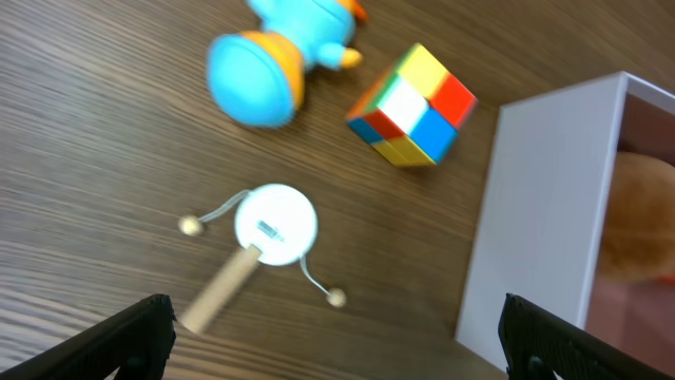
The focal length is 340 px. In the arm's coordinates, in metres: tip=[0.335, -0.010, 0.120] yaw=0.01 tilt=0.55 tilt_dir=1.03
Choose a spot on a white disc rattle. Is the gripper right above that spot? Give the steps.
White disc rattle: at (275, 220)
Where the gripper would land: (274, 246)
Offset right in the picture ≈ 0.000 m
Offset up in the picture ≈ 0.017 m
Picture right, in the arm's axes = (cos(yaw), sin(yaw)) = (cos(0.01), sin(0.01)) = (1.000, 0.010)
Picture up, in the arm's axes = (-sin(yaw), cos(yaw)) = (-0.010, 1.000)
Move = offset right · picture right + offset up · picture up = 0.000 · (1.000, 0.010) + 0.017 · (-0.010, 1.000) = (0.000, 0.017) m
Target = tip + move = (0.335, -0.010) + (0.000, 0.017) = (0.335, 0.007) m
Length of the move = √(0.000² + 0.017²) = 0.017 m
Lined up (within 0.02 m)? 0.017 < 0.02, so yes
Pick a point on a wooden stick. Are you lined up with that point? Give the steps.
Wooden stick: at (230, 278)
Where the gripper would land: (274, 246)
Offset right in the picture ≈ -0.026 m
Offset up in the picture ≈ -0.017 m
Picture right, in the arm's axes = (cos(yaw), sin(yaw)) = (cos(0.01), sin(0.01)) = (1.000, 0.010)
Picture up, in the arm's axes = (-sin(yaw), cos(yaw)) = (-0.010, 1.000)
Move = offset right · picture right + offset up · picture up = -0.026 · (1.000, 0.010) + (-0.017) · (-0.010, 1.000) = (-0.026, -0.017) m
Target = tip + move = (0.335, -0.010) + (-0.026, -0.017) = (0.309, -0.027) m
Length of the move = √((-0.026)² + (-0.017)²) = 0.031 m
Lined up (within 0.02 m)? 0.031 ≥ 0.02, so no
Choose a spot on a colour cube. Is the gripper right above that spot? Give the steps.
Colour cube: at (408, 114)
Where the gripper would land: (274, 246)
Offset right in the picture ≈ 0.069 m
Offset up in the picture ≈ 0.078 m
Picture right, in the arm's axes = (cos(yaw), sin(yaw)) = (cos(0.01), sin(0.01)) = (1.000, 0.010)
Picture up, in the arm's axes = (-sin(yaw), cos(yaw)) = (-0.010, 1.000)
Move = offset right · picture right + offset up · picture up = 0.069 · (1.000, 0.010) + 0.078 · (-0.010, 1.000) = (0.068, 0.079) m
Target = tip + move = (0.335, -0.010) + (0.068, 0.079) = (0.403, 0.069) m
Length of the move = √(0.068² + 0.079²) = 0.104 m
Lined up (within 0.02 m)? 0.104 ≥ 0.02, so no
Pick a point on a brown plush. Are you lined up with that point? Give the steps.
Brown plush: at (636, 259)
Where the gripper would land: (274, 246)
Offset right in the picture ≈ 0.222 m
Offset up in the picture ≈ -0.007 m
Picture right, in the arm's axes = (cos(yaw), sin(yaw)) = (cos(0.01), sin(0.01)) = (1.000, 0.010)
Picture up, in the arm's axes = (-sin(yaw), cos(yaw)) = (-0.010, 1.000)
Move = offset right · picture right + offset up · picture up = 0.222 · (1.000, 0.010) + (-0.007) · (-0.010, 1.000) = (0.222, -0.005) m
Target = tip + move = (0.335, -0.010) + (0.222, -0.005) = (0.557, -0.015) m
Length of the move = √(0.222² + (-0.005)²) = 0.222 m
Lined up (within 0.02 m)? 0.222 ≥ 0.02, so no
